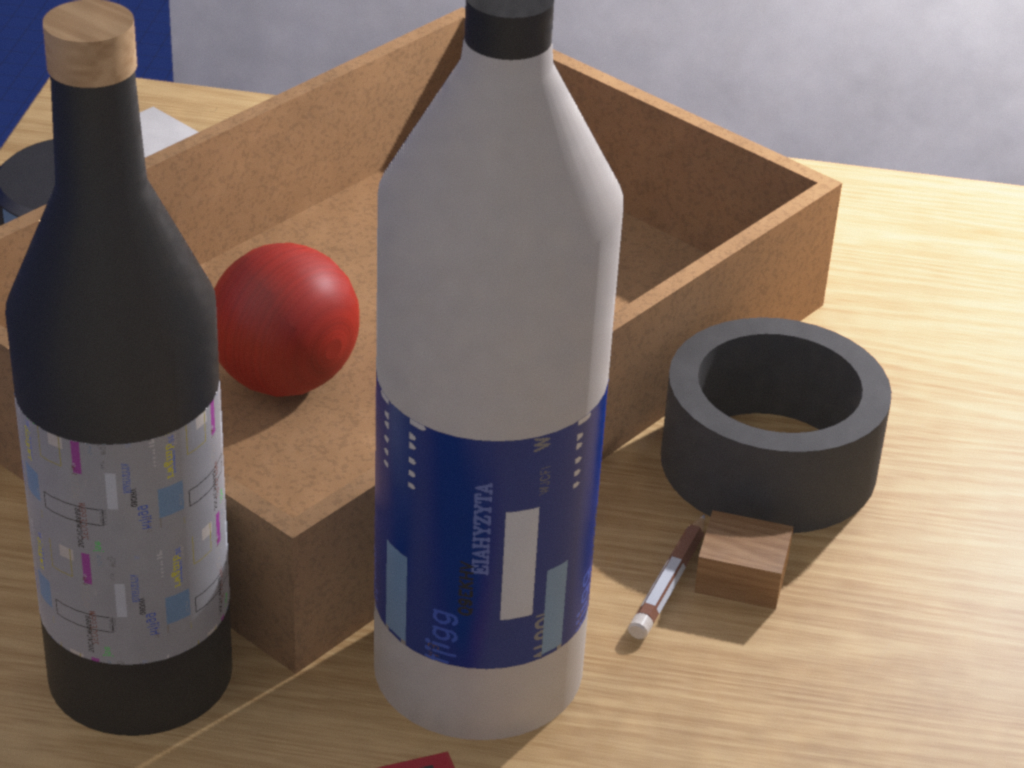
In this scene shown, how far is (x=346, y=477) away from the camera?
1019 mm

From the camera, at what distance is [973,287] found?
1172mm

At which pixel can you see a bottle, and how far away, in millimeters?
(118, 410), 789 millimeters

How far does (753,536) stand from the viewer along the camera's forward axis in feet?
3.184

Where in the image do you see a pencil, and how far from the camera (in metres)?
(667,580), 0.964 metres

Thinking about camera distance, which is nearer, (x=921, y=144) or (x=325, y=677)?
(x=325, y=677)

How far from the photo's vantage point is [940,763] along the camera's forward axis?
895 millimetres

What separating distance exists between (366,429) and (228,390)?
0.240 ft

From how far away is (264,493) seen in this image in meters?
1.007

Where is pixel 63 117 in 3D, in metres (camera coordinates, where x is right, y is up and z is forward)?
(-0.152, 0.090, 0.746)

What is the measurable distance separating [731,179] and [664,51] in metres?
0.409

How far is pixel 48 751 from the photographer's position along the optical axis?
0.879 m

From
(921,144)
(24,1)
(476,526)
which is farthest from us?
(24,1)

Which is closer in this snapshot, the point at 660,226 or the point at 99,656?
the point at 99,656

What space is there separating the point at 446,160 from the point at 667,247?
0.443 metres

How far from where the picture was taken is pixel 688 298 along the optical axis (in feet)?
3.404

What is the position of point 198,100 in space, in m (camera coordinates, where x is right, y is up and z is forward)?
(-0.184, 0.166, 1.294)

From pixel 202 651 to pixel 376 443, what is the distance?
4.49 inches

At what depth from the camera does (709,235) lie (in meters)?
1.175
